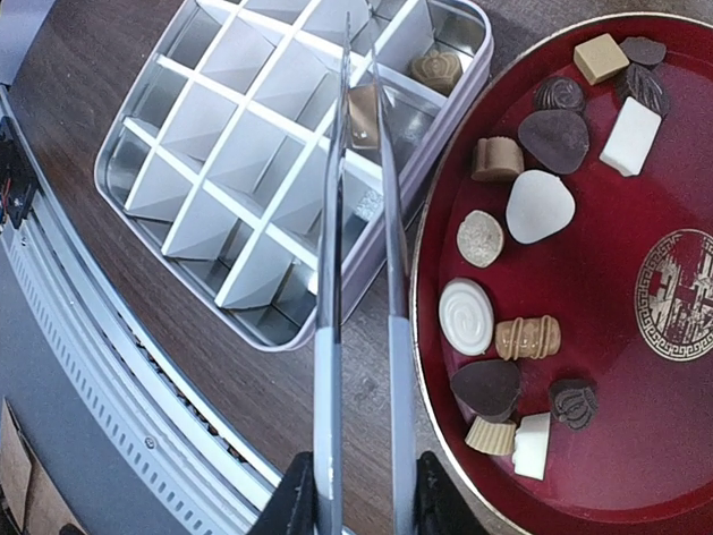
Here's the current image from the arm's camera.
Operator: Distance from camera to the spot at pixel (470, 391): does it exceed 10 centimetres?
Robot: Yes.
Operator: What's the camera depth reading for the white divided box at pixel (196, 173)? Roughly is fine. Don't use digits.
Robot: Eighteen centimetres.
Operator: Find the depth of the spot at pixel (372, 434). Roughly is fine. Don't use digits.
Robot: Twenty-one centimetres.
